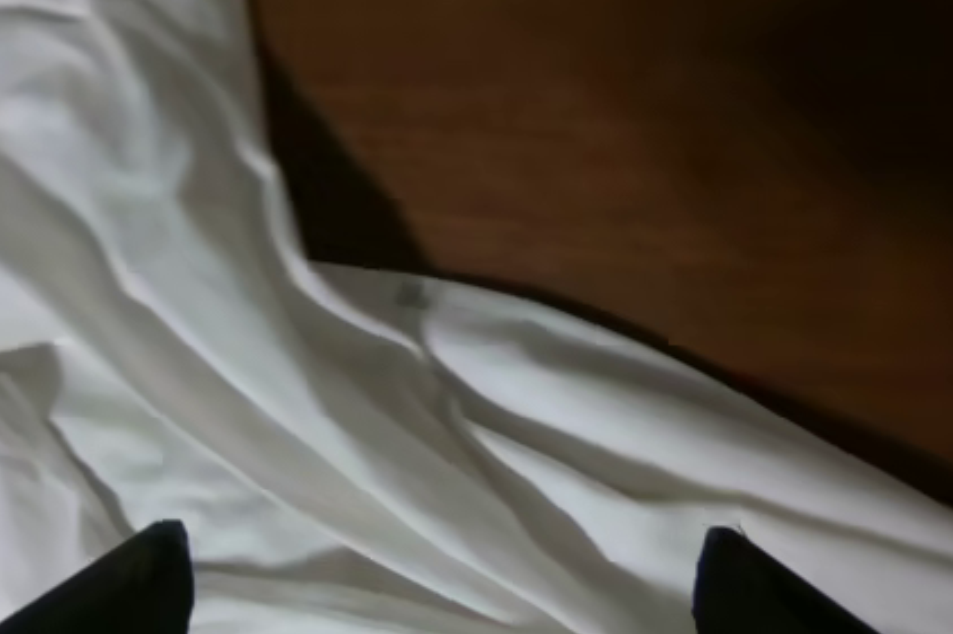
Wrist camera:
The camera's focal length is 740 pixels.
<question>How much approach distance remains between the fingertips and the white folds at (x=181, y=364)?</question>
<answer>15.4 cm</answer>
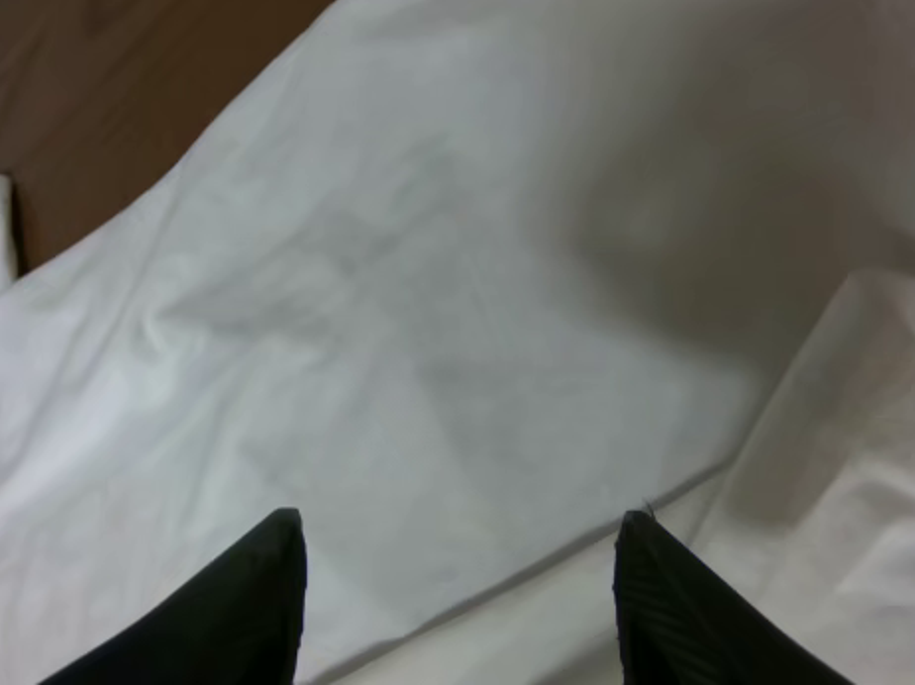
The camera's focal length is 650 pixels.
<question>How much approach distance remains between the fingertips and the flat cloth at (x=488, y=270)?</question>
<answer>10.5 cm</answer>
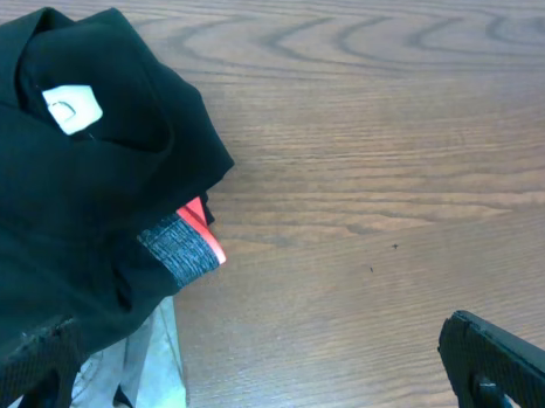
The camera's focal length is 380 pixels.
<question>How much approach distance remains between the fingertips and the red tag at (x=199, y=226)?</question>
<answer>18.6 cm</answer>
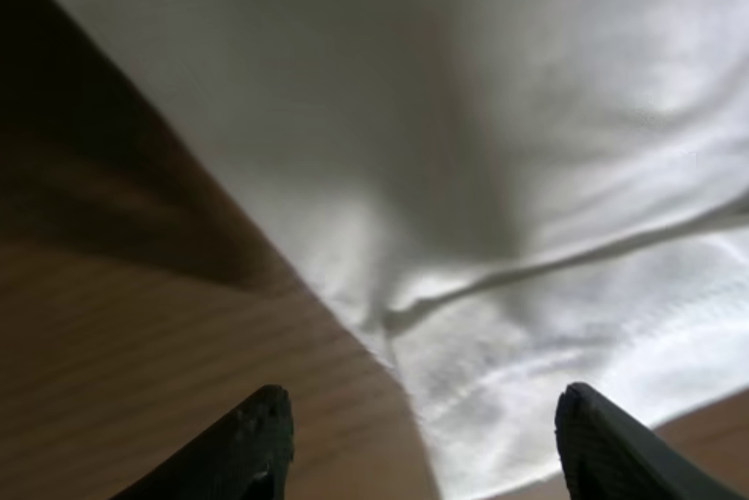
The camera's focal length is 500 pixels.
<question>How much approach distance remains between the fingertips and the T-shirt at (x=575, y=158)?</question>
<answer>3.3 cm</answer>
